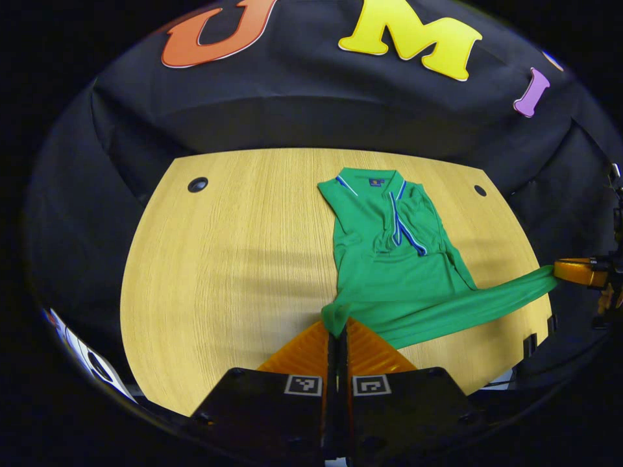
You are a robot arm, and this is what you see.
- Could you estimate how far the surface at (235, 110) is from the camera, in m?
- Approx. 0.401 m.
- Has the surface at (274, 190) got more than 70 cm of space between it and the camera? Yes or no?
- No.
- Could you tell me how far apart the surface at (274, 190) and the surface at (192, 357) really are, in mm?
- Approx. 409 mm.
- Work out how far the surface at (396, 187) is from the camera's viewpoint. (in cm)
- Approx. 45.5 cm.
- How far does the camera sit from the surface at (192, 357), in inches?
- Approx. 9.6 in.
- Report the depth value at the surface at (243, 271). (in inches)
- Approx. 13.2 in.
